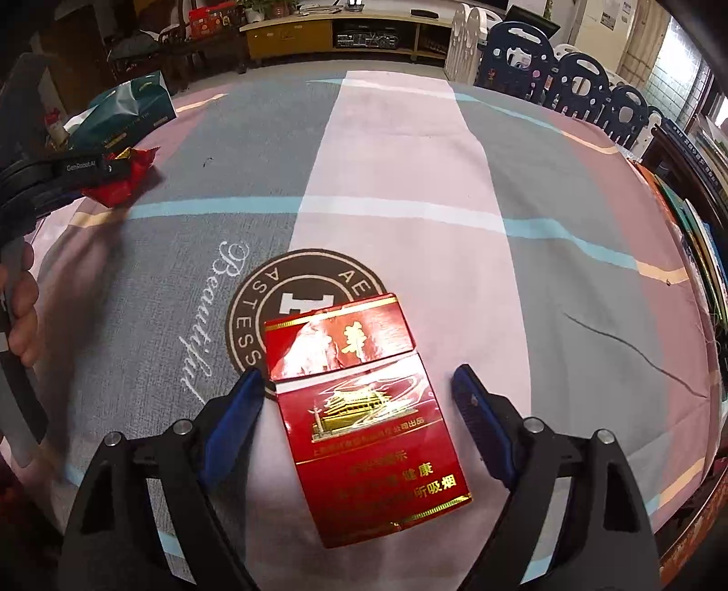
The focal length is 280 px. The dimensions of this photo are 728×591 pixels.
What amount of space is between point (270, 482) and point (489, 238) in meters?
0.173

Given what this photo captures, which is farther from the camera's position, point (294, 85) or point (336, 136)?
point (294, 85)

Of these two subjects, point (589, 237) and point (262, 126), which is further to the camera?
point (262, 126)

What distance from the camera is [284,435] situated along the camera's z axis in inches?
4.14

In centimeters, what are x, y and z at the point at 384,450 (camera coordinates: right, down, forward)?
(0.9, 5.5, 8.7)

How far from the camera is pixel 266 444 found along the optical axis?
0.103m

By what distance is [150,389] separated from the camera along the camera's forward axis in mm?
110

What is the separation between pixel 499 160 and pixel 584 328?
149mm

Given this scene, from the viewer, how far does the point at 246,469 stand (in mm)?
97

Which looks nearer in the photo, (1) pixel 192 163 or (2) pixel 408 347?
(2) pixel 408 347

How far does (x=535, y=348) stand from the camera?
12.4 cm

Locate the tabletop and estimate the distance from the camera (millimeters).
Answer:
(568, 204), 175 millimeters

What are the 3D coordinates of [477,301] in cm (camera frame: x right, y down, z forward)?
(6.0, 0.3, 13.6)

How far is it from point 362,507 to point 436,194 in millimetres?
174

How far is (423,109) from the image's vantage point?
227 mm

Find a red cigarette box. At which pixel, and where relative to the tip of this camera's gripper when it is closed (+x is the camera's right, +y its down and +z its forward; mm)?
[368, 418], offset (2, 7, -36)

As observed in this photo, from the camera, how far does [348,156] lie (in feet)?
0.613

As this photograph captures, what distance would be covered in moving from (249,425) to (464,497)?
8.7 centimetres

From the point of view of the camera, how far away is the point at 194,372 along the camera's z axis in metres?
0.116
